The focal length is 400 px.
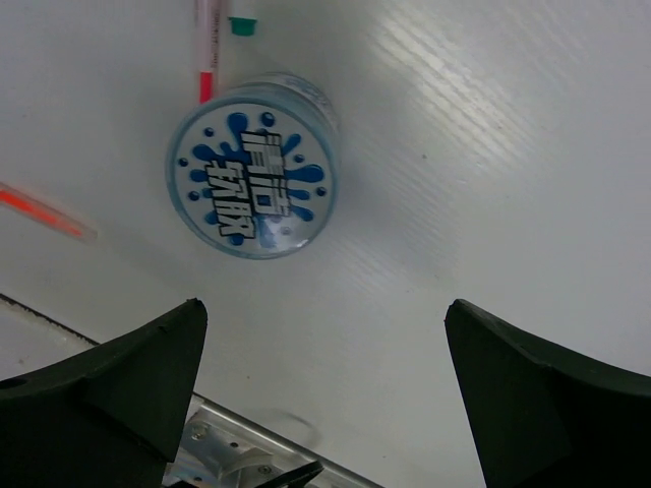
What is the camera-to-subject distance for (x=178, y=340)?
121 millimetres

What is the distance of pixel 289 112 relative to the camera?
0.442 ft

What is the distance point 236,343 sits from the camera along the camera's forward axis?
0.905 ft

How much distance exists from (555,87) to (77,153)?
247 millimetres

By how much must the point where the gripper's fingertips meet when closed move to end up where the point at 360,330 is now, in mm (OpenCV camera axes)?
(21, 33, 119)

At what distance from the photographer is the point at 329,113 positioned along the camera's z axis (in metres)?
0.183

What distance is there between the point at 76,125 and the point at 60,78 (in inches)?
0.89

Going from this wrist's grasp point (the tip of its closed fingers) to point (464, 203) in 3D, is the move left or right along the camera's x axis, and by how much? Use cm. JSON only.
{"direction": "right", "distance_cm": 7.6}

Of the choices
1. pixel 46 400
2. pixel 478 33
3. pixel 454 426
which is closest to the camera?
pixel 46 400

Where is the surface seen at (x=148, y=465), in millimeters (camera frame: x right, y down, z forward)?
(-47, 55, 101)

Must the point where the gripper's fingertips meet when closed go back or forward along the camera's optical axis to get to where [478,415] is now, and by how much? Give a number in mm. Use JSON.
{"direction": "back", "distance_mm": 32}

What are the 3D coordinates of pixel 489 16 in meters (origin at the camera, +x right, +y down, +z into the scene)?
(0.070, -0.104, 0.177)

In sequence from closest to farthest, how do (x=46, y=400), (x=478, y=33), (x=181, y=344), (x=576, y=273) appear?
(x=46, y=400) → (x=181, y=344) → (x=478, y=33) → (x=576, y=273)

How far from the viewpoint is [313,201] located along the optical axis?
0.149m

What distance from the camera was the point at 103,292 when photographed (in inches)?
10.14

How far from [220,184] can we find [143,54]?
9.4 centimetres

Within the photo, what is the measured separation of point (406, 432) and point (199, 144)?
27.6 centimetres

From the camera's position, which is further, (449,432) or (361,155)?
(449,432)

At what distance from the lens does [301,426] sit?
0.317 meters

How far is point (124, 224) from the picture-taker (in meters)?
0.233

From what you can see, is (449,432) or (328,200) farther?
(449,432)

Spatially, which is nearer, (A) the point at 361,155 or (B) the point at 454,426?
(A) the point at 361,155

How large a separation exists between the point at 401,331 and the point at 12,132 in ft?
0.823

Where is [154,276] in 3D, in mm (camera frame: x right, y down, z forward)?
(-112, 17, 250)

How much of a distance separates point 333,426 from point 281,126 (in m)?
0.257

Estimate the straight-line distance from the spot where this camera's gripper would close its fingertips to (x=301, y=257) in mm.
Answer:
95

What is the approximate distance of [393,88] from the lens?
0.193m
